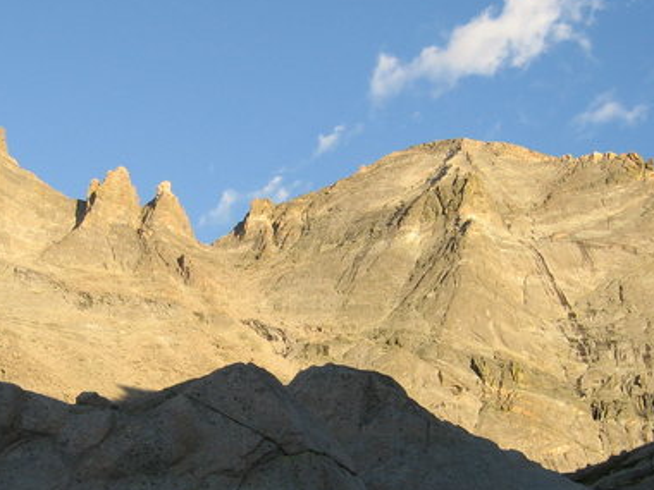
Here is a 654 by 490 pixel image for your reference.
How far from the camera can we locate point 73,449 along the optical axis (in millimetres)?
15081

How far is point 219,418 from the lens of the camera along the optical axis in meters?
15.6

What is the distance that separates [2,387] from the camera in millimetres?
15517

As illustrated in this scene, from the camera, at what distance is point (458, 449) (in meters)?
20.3

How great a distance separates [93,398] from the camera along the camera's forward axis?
1693cm

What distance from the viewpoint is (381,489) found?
19334 millimetres

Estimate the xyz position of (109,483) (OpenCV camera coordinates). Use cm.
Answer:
(-344, 378, 1479)

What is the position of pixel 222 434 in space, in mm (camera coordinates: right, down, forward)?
(-1681, 3062, 15359)

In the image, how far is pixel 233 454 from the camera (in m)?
15.1

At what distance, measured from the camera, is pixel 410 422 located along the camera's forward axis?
20.8 metres

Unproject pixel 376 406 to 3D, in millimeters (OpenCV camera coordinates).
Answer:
(1064, 3567, 21224)

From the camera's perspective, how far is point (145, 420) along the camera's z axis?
614 inches
